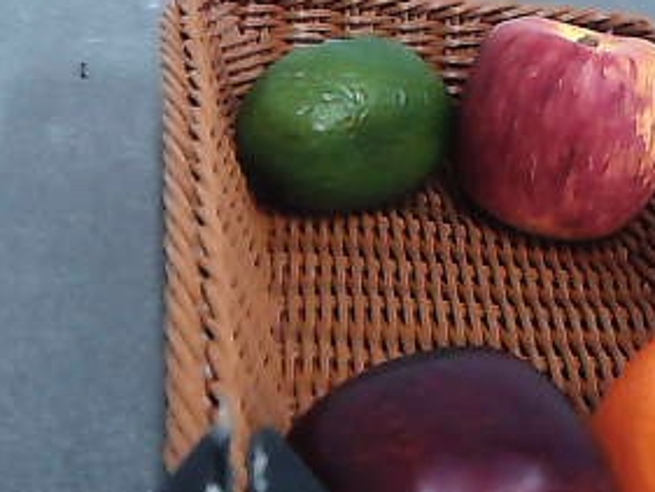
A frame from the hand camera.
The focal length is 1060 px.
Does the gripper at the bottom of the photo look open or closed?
Nearly closed, with a small gap
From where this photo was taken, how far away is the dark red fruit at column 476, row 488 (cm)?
19.6
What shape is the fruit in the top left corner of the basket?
Oval
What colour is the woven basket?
Brown
